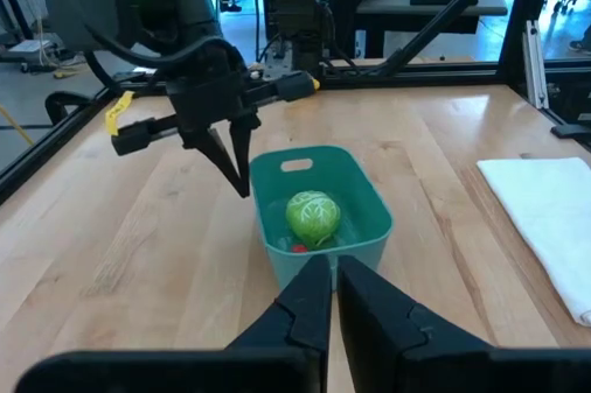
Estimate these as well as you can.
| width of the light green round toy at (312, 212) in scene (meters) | 0.044 |
